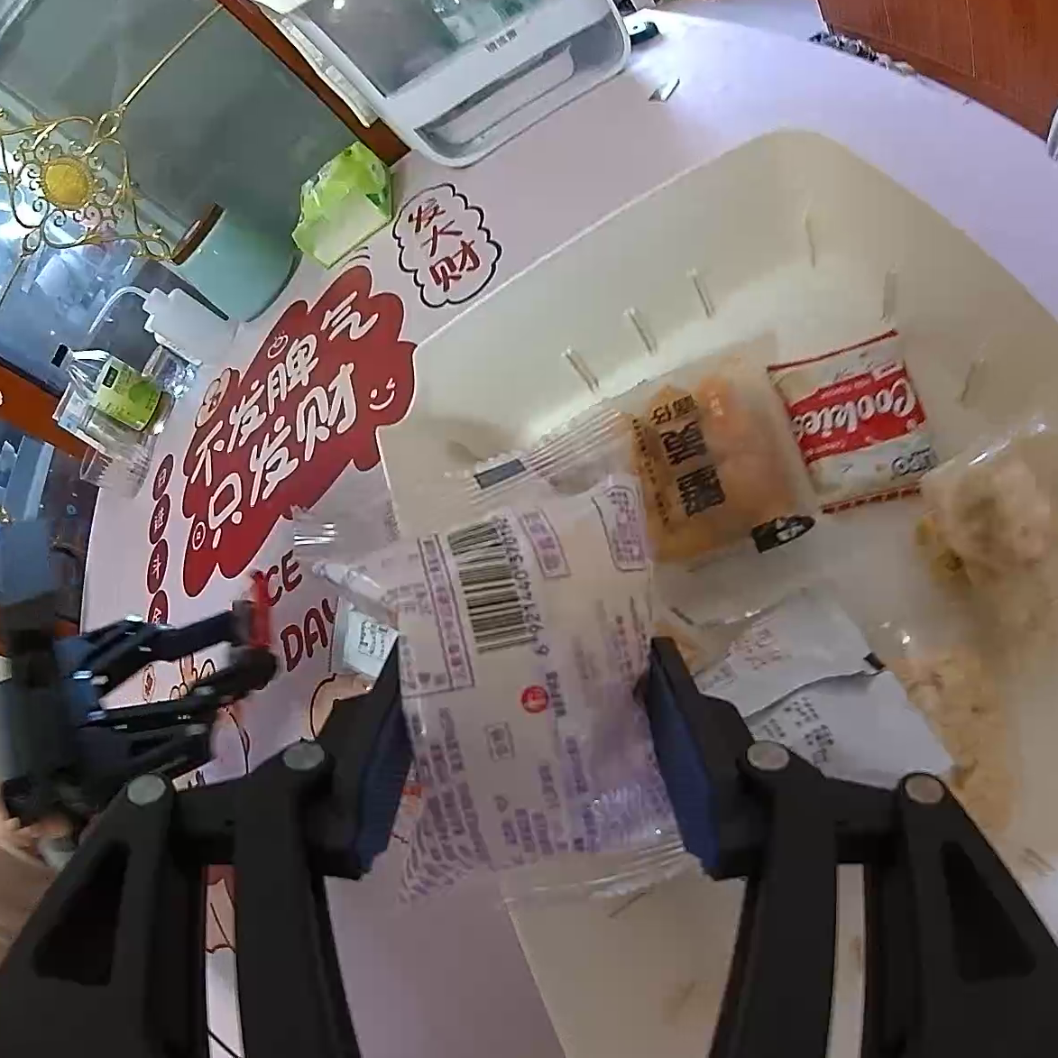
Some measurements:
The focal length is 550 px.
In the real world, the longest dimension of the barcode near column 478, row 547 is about 0.027 m.
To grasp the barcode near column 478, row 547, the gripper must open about 0.011 m.
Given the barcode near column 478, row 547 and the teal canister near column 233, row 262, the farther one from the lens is the teal canister.
